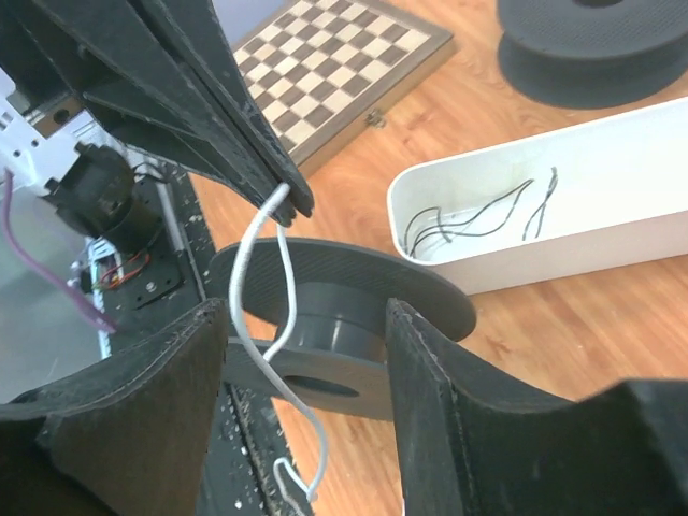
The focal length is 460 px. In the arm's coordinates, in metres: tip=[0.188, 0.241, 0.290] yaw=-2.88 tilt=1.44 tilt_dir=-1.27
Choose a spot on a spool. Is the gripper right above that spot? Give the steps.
Spool: at (590, 53)
Going straight down, the gripper lands at: (412, 450)
Error right in the image ≈ 0.210 m
Error up in the image ≈ 0.324 m
Image right, in the arm's axes = (cos(yaw), sin(yaw)) = (cos(-2.88), sin(-2.88)) = (-0.966, -0.259)
Image up, in the arm's axes = (-sin(yaw), cos(yaw)) = (0.259, -0.966)
Move = error right × image right + error up × image up = 0.210 × (-0.966, -0.259) + 0.324 × (0.259, -0.966) = (-0.119, -0.367) m
New position = tip + move = (0.188, 0.241) + (-0.119, -0.367) = (0.069, -0.126) m
Distance to move = √((-0.119)² + (-0.367)²) = 0.386 m
Lined up (within 0.02 m)? 0.386 ≥ 0.02, so no
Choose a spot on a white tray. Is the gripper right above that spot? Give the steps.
White tray: at (667, 167)
Going straight down, the gripper lands at: (412, 450)
Error right in the image ≈ 0.256 m
Error up in the image ≈ 0.224 m
Image right, in the arm's axes = (cos(yaw), sin(yaw)) = (cos(-2.88), sin(-2.88)) = (-0.966, -0.259)
Image up, in the arm's axes = (-sin(yaw), cos(yaw)) = (0.259, -0.966)
Move = error right × image right + error up × image up = 0.256 × (-0.966, -0.259) + 0.224 × (0.259, -0.966) = (-0.189, -0.283) m
New position = tip + move = (0.188, 0.241) + (-0.189, -0.283) = (-0.001, -0.042) m
Distance to move = √((-0.189)² + (-0.283)²) = 0.340 m
Lined up (within 0.02 m)? 0.340 ≥ 0.02, so no
